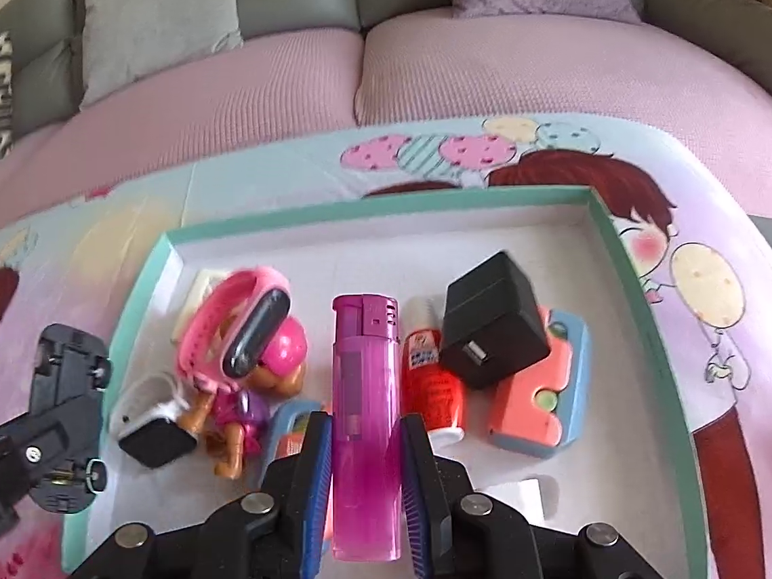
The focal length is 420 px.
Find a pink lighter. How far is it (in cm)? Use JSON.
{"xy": [364, 428], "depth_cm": 11.4}
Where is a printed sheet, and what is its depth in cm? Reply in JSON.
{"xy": [713, 401], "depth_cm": 15.3}
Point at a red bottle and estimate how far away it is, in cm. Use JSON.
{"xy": [432, 380], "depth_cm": 18.0}
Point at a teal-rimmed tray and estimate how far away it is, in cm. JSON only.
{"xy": [648, 340], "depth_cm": 16.8}
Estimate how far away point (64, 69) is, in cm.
78.4
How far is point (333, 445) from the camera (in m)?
0.114
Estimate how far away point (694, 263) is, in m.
0.202
